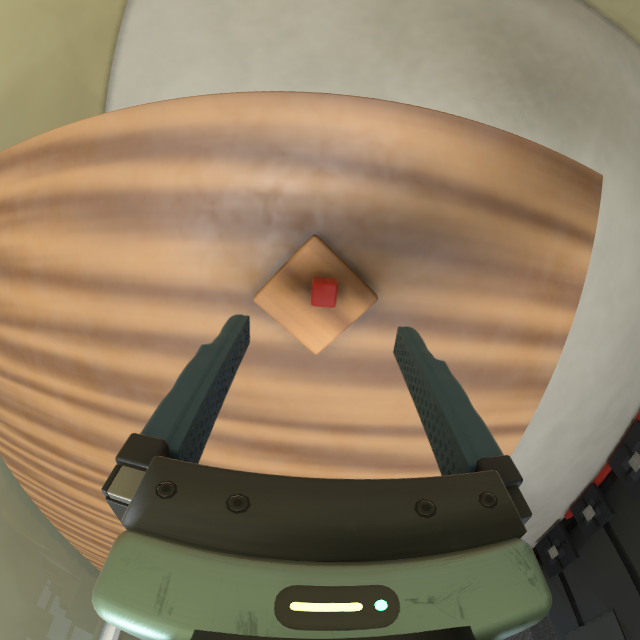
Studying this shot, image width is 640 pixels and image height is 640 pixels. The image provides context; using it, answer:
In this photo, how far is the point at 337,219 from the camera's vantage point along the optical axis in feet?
0.77

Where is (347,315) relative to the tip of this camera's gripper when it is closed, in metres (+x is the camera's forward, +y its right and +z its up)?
(0.085, 0.021, 0.012)

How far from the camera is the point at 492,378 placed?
295 millimetres

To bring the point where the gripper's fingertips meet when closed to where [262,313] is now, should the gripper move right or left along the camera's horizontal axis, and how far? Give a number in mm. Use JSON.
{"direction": "left", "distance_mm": 53}

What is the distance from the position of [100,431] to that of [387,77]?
1.16 metres

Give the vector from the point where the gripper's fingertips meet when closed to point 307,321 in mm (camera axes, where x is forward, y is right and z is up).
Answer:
(87, -12, 7)

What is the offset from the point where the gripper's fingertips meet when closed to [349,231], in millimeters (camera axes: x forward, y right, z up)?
(71, 22, 79)

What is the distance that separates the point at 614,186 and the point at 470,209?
1.44 meters

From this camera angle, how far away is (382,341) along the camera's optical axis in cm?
27.8

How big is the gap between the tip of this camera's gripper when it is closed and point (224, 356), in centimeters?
6.3

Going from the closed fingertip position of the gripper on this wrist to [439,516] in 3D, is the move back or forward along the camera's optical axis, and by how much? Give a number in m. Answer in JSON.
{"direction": "back", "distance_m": 0.119}

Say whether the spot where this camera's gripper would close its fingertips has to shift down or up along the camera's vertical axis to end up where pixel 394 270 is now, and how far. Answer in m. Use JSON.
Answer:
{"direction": "up", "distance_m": 0.050}

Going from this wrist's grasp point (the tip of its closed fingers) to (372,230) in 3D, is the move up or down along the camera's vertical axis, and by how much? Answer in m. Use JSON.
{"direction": "up", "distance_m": 0.080}

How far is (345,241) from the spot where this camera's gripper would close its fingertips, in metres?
0.10

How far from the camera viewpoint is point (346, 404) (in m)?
0.31

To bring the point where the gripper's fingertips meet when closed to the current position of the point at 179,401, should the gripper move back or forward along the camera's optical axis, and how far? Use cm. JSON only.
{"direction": "back", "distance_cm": 7.8}

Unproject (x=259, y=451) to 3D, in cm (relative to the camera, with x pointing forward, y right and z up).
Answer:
(33.7, -7.2, -15.6)

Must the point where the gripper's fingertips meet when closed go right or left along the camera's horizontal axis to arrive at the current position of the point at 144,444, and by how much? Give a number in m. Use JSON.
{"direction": "left", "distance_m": 0.048}

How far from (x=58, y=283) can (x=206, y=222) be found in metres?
0.20

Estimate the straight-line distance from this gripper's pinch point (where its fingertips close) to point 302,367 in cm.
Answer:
12.8
